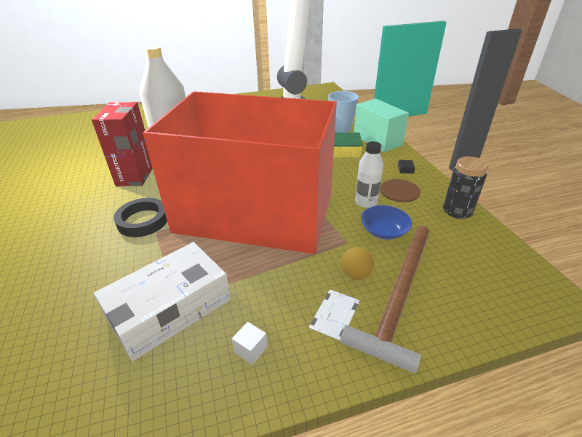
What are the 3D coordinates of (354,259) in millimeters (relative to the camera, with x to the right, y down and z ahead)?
(106, 68, 629)

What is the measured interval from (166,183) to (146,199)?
0.160 m

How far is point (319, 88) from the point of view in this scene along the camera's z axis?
142.2 cm

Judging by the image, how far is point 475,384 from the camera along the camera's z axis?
1185 mm

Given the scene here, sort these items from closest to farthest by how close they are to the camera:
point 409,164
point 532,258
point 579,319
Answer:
point 579,319, point 532,258, point 409,164

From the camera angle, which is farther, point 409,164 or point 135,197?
point 409,164

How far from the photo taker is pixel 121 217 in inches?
30.86

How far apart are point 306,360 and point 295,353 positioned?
2.0cm

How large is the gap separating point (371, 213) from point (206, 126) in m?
0.402

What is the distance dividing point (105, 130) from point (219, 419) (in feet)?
2.106

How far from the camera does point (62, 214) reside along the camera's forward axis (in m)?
0.825

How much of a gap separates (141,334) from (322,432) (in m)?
0.770

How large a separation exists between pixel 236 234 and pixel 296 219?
0.428ft

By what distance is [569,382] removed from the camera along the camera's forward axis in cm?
118.6

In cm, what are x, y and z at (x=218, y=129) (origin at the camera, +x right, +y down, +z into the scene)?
(-15.8, -19.4, 82.4)

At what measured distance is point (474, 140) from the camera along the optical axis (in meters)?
2.097

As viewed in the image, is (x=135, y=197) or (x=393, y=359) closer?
(x=393, y=359)

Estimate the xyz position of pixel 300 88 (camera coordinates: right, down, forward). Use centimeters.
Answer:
(2.9, -41.0, 119.2)

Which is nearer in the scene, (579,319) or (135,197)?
(579,319)

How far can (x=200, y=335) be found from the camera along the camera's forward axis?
1.894ft

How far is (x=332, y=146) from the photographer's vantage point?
768mm

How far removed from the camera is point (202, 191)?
68.3 centimetres

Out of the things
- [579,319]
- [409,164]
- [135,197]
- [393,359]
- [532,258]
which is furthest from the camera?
[409,164]
